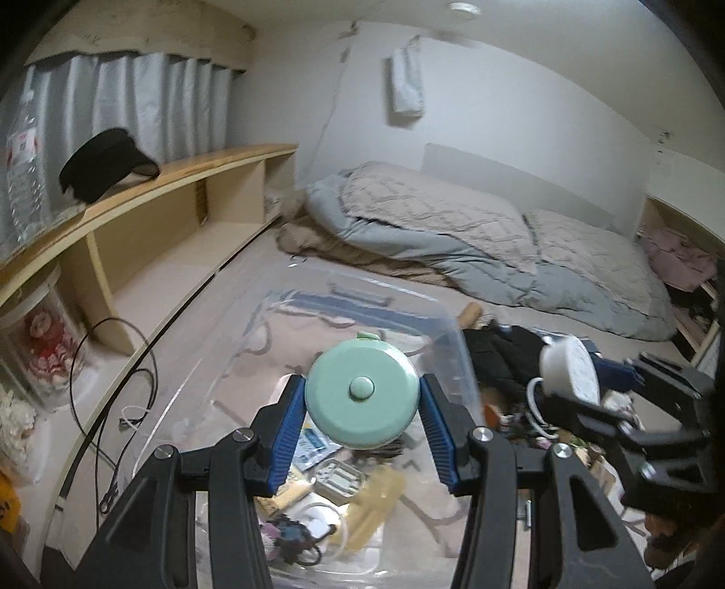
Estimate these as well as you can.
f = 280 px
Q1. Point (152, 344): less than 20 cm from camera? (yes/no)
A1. no

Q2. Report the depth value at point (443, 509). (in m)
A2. 0.305 m

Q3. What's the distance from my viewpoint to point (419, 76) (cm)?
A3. 77.6 cm

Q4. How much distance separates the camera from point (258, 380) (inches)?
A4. 17.6 in

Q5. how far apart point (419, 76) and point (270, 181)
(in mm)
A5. 812 mm

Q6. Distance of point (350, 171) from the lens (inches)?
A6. 40.4 in

